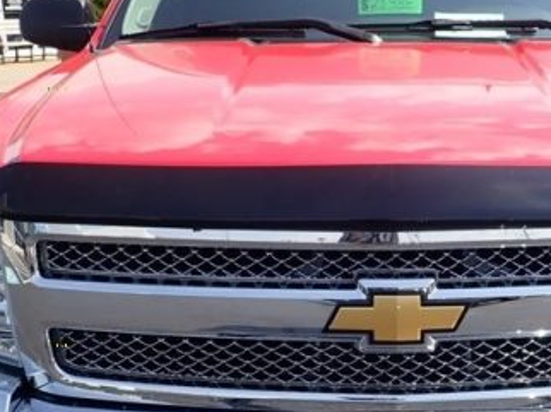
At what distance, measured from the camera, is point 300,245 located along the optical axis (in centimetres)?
177

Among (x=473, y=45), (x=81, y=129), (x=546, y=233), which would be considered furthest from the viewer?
(x=473, y=45)

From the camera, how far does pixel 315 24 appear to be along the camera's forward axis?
293 cm

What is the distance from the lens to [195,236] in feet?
5.94

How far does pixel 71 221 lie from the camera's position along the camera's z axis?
6.11ft

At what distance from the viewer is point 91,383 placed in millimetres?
1935

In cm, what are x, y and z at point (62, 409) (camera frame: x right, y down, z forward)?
(-40, 39, 193)

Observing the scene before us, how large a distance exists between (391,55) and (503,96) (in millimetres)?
524

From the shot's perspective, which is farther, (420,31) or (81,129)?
(420,31)

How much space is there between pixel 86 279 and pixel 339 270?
0.48 metres

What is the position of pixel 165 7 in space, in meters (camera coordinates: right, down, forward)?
(-0.35, -0.64, 3.30)

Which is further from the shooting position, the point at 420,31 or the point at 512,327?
the point at 420,31

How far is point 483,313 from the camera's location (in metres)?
1.76

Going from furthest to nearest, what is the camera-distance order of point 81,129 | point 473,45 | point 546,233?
1. point 473,45
2. point 81,129
3. point 546,233

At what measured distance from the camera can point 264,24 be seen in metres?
3.01

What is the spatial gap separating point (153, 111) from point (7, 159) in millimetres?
319

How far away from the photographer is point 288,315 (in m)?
1.80

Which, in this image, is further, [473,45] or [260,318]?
[473,45]

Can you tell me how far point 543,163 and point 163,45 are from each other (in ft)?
4.89

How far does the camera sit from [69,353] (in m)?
1.96

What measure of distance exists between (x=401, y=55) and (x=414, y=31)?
0.41 metres

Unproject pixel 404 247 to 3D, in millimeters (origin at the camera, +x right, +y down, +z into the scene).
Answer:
(230, 73, 1749)

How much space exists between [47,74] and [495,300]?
5.17 feet
